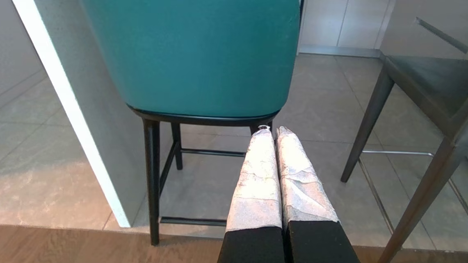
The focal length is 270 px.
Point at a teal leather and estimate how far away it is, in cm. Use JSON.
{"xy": [199, 53], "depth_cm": 44.3}
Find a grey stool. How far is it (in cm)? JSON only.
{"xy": [457, 88], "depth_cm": 67.0}
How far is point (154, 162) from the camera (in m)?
0.714
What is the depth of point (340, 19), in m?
2.140
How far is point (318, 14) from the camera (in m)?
2.123
